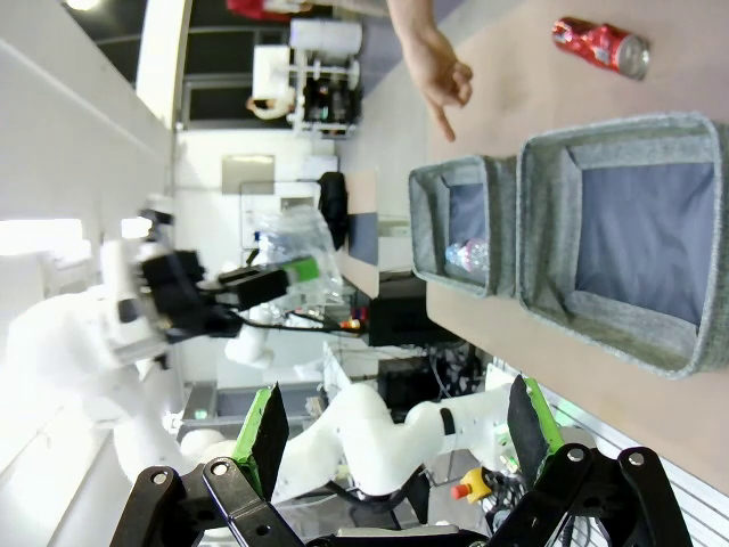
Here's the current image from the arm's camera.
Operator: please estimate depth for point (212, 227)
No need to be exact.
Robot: Estimated at 5.3 meters.
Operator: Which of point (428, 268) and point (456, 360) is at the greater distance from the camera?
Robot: I'd go with point (456, 360).
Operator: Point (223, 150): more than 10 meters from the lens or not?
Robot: no
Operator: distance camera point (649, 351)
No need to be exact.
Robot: Approximately 0.4 meters.
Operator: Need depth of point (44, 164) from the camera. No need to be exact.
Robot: I'd estimate 1.9 meters.
